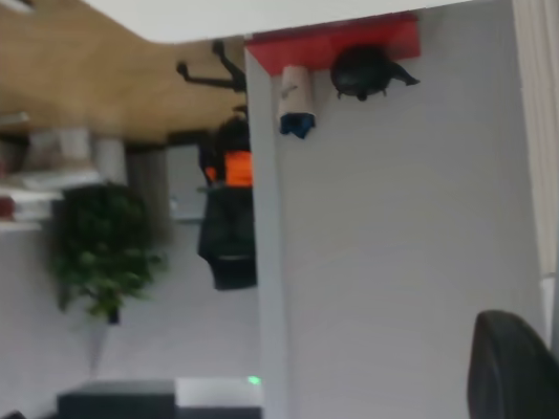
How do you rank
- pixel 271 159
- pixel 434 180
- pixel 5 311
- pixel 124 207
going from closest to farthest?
pixel 434 180, pixel 271 159, pixel 5 311, pixel 124 207

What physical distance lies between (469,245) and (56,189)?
4053 mm

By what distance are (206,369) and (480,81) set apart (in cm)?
399.4

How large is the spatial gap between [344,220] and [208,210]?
2098 mm

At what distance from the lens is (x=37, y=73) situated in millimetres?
3430

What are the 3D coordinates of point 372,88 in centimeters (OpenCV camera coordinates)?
(20.6, -26.8, 141.8)

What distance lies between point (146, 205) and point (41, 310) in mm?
1104

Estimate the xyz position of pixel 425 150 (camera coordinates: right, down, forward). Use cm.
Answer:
(32.9, -13.4, 144.3)

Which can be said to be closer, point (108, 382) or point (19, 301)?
point (19, 301)

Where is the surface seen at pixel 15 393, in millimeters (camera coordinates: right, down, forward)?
(-1818, 1272, 4522)

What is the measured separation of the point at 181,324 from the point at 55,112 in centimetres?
184.7

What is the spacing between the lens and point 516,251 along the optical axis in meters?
1.37

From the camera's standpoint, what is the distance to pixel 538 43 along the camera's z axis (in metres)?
1.08

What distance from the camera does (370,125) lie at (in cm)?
149.2

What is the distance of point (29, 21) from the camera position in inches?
106.69

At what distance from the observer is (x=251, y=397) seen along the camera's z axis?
477.8 cm

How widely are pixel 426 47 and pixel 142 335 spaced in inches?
167.58

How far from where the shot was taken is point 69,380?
507.8 centimetres

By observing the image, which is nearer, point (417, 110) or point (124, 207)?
point (417, 110)

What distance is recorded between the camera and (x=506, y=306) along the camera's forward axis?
54.36 inches

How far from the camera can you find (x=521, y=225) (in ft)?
4.47

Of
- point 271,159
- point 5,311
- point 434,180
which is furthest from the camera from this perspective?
point 5,311
